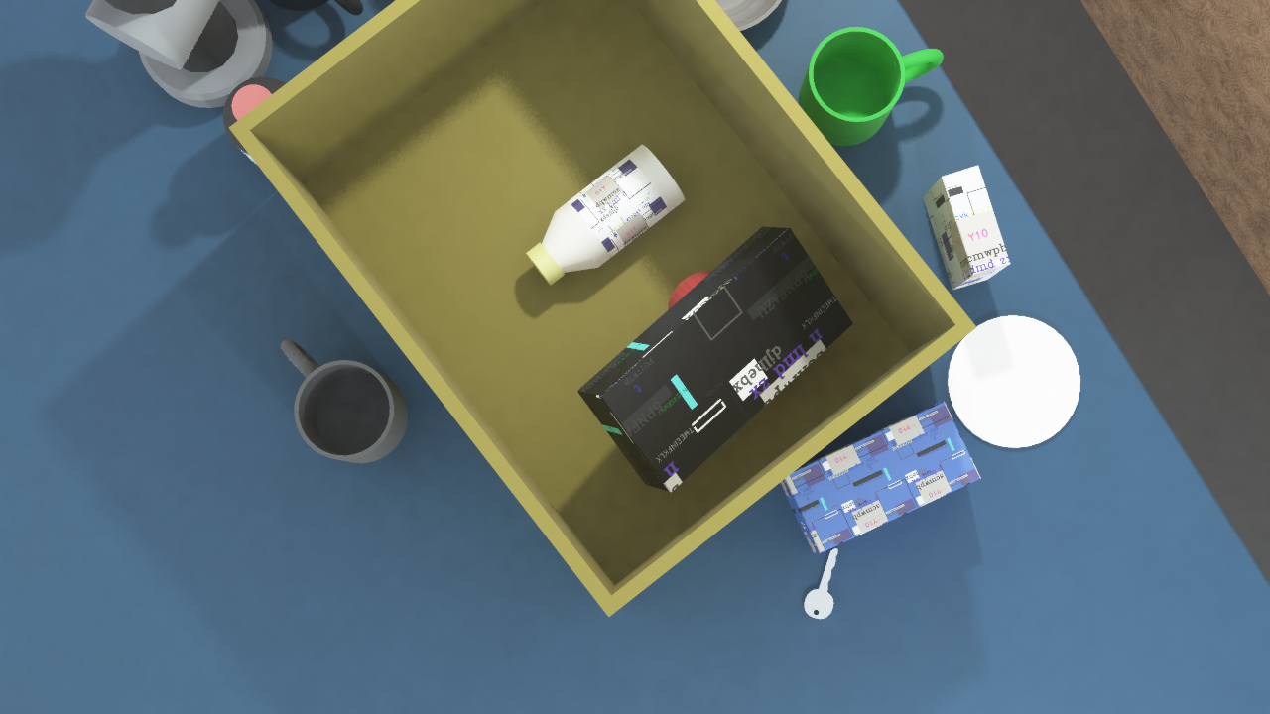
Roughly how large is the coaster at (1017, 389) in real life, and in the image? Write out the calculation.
Actual span ≈ 9.8 cm
Opposite edges: (984, 322), (1043, 440)
Span in the image = √((1043 - 984)² + (440 - 322)²) = 132 px
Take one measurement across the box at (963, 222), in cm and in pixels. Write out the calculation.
Actual span ≈ 7.8 cm
Opposite edges: (948, 175), (982, 279)
Span in the image = √((982 - 948)² + (279 - 175)²) = 109 px
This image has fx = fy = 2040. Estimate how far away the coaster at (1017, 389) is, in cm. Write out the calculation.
Depth = focal length · actual span / span in the image = 2040 · 9.8 / 132 = 151.5 cm
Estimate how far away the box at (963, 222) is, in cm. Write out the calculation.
Depth = focal length · actual span / span in the image = 2040 · 7.8 / 109 = 146.0 cm
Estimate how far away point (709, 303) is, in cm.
141.6
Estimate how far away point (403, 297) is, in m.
1.533
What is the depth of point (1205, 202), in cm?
226.6
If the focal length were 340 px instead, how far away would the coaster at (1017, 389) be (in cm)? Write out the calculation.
Depth = focal length · actual span / span in the image = 340 · 9.8 / 132 = 25.2 cm
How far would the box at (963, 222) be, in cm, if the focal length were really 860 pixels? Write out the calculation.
Depth = focal length · actual span / span in the image = 860 · 7.8 / 109 = 61.5 cm
